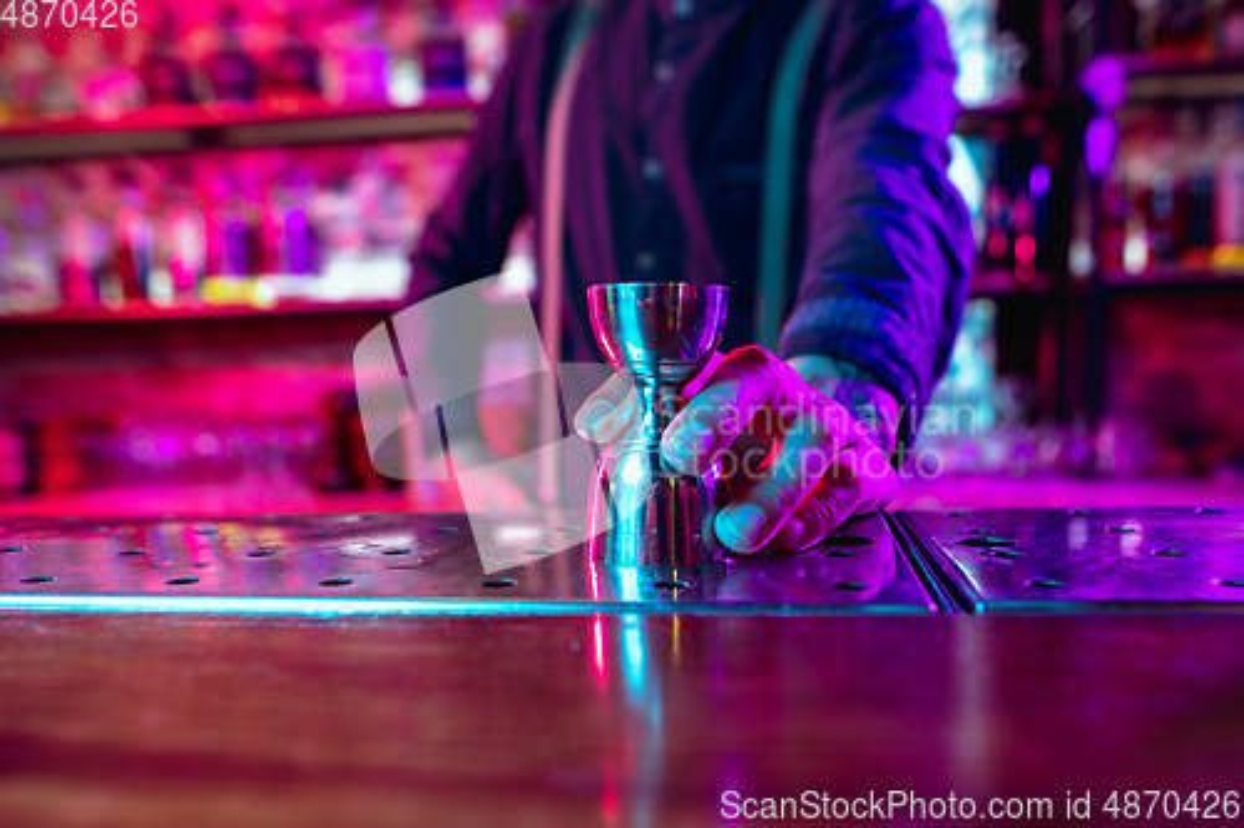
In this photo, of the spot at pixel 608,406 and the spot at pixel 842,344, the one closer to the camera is the spot at pixel 608,406.
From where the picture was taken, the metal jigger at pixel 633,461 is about 50.4 centimetres away.
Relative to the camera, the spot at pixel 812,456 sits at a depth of 51.0 centimetres.
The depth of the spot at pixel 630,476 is 50.1 centimetres.
